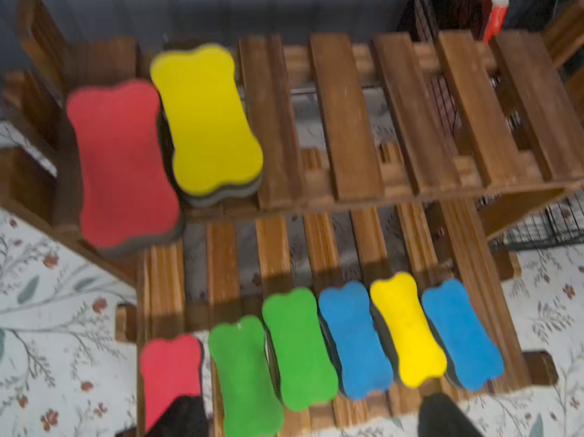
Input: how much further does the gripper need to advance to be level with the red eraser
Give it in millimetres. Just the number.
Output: 79
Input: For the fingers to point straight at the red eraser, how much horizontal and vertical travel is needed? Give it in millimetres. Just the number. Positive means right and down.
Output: -75, -33
